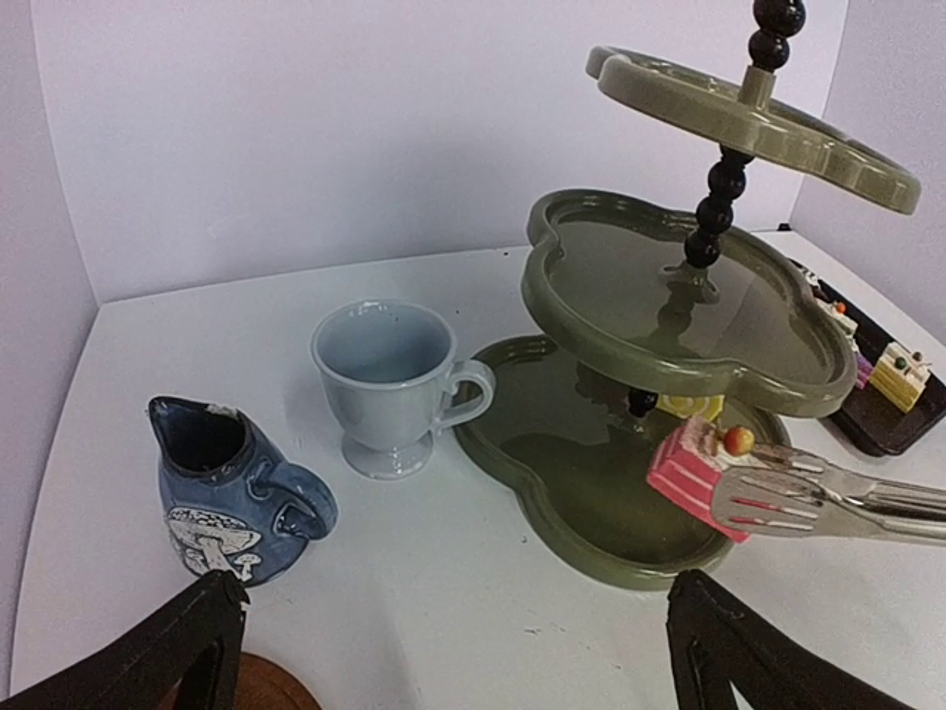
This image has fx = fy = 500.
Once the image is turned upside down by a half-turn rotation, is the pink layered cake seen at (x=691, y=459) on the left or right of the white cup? Left.
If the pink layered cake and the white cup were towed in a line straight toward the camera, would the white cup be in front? No.
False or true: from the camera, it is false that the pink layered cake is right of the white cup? False.
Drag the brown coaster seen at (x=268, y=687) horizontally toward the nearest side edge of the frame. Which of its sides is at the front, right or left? Left.
